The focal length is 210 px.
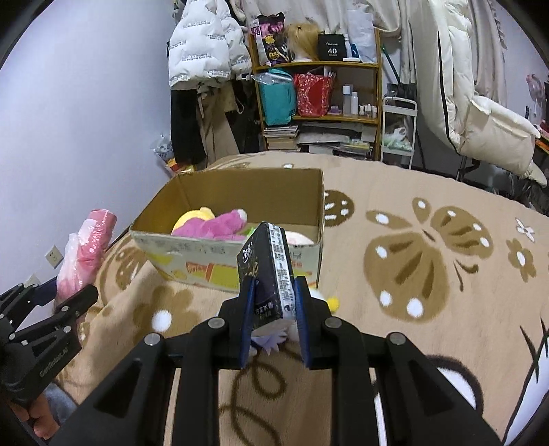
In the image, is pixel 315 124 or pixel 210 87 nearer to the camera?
pixel 210 87

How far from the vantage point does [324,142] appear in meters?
1.15

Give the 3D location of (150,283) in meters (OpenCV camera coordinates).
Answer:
(-0.202, 0.098, 0.295)

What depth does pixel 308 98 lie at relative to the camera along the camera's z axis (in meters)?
1.01

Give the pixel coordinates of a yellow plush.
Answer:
(192, 216)

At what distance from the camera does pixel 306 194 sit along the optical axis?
31.7cm

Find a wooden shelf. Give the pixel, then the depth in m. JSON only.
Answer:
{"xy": [344, 119], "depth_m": 1.030}

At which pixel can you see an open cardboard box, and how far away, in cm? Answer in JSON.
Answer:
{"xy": [226, 264], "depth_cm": 23.2}

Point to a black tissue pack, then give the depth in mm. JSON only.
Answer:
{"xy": [271, 271], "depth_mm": 107}

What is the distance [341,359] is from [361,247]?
11.19 inches

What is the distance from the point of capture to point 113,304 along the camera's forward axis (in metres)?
0.26

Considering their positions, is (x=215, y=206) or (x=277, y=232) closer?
(x=277, y=232)

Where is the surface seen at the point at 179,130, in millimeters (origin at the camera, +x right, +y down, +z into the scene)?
(-521, -511, 1013)

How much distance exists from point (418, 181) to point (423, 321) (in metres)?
0.39

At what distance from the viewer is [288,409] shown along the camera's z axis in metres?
0.15

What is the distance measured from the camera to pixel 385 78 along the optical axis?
3.108ft

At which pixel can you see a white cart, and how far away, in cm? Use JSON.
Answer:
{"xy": [399, 130], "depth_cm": 94.8}

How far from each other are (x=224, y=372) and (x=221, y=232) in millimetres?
168

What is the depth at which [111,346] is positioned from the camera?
0.20 meters

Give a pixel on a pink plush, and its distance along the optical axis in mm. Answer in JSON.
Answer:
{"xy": [216, 226], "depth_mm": 252}

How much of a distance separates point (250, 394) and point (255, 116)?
1343mm

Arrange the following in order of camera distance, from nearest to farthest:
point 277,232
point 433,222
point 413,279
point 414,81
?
point 277,232, point 413,279, point 433,222, point 414,81

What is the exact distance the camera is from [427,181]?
18.05 inches
